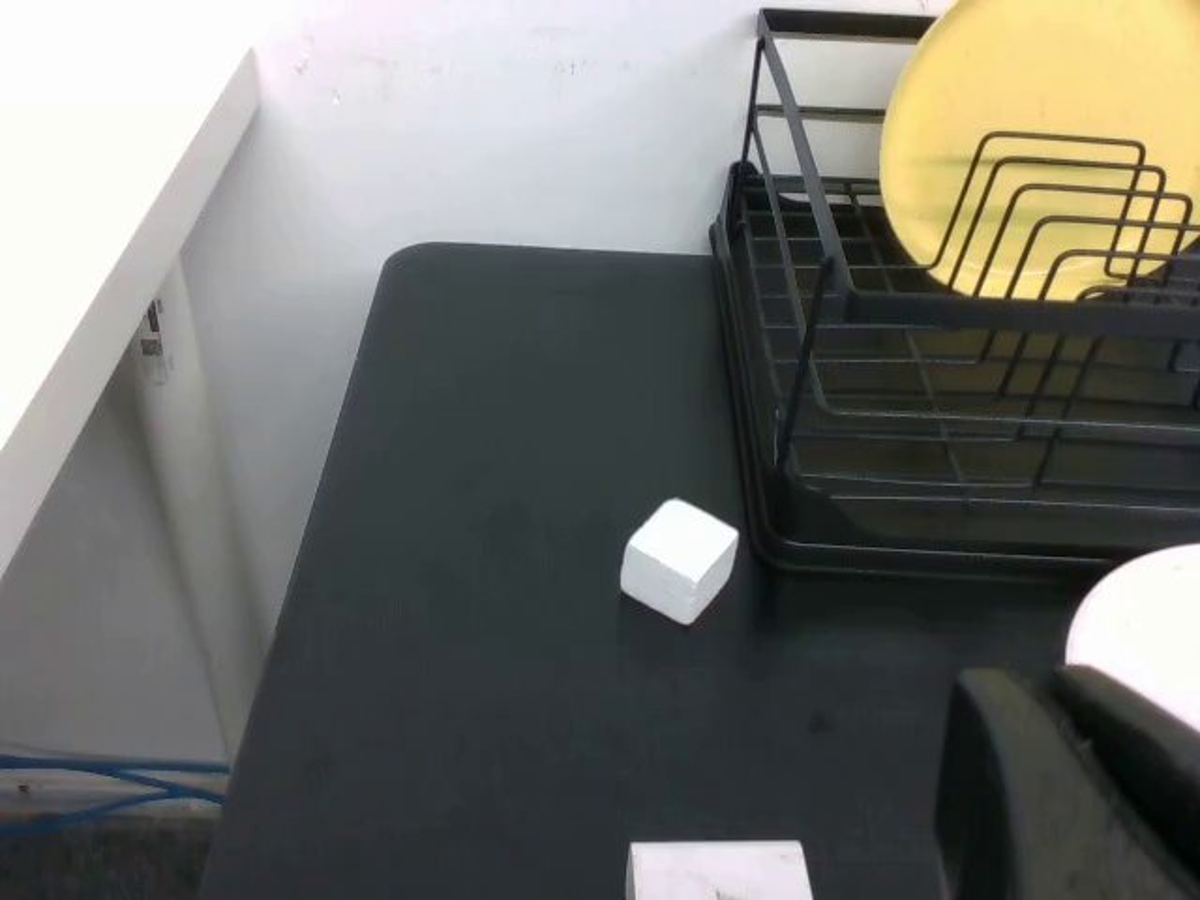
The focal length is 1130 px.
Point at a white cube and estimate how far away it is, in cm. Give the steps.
Pixel: (679, 559)
Opposite edges: (652, 609), (704, 511)
Size in the image = sqrt((704 - 652)**2 + (609 - 511)**2) = 111 px
True size ~ 4.6 cm
Depth = focal length * true size / size in the image = 1130 * 4.6 / 111 = 46.8 cm
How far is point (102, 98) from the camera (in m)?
0.612
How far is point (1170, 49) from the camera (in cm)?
57.4
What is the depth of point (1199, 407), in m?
0.580
